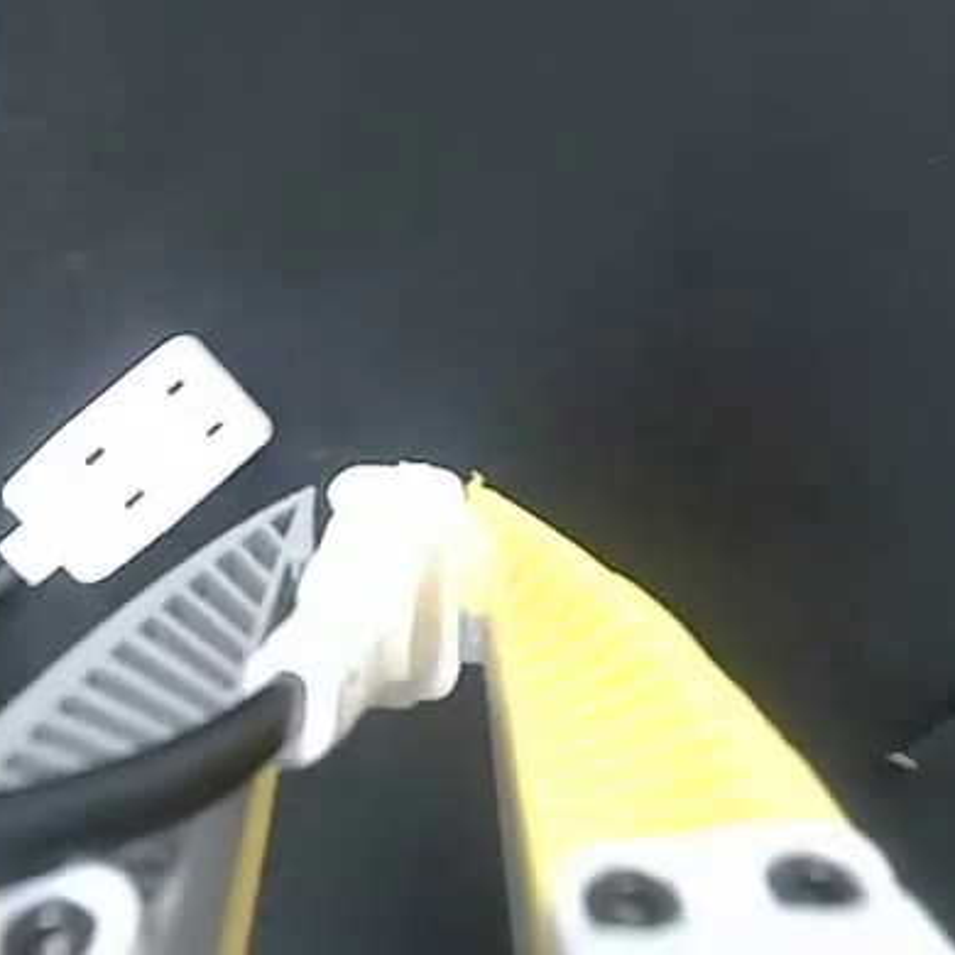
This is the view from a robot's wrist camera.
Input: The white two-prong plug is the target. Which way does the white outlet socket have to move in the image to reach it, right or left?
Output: right
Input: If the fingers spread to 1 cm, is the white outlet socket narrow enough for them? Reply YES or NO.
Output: NO
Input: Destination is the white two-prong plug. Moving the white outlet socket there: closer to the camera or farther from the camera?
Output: closer
